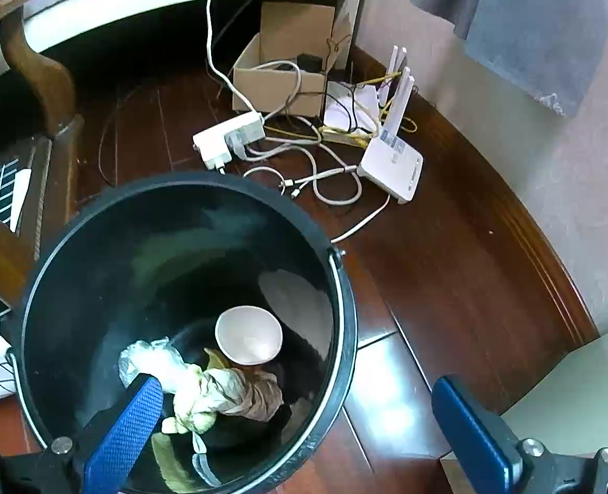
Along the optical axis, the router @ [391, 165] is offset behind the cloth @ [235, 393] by 26.3cm.
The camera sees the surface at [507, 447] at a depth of 5.9cm.
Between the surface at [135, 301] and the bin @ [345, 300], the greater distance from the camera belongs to the surface at [135, 301].
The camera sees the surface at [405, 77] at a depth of 54.1cm.
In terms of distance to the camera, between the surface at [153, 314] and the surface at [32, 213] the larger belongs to the surface at [32, 213].
